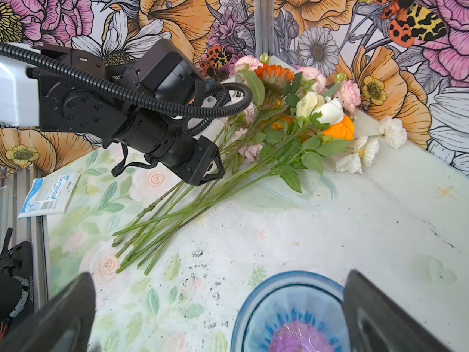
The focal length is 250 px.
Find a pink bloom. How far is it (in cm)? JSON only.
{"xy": [349, 93], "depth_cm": 52.0}
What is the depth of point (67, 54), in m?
0.246
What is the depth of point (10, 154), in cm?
60.0
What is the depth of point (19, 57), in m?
0.206
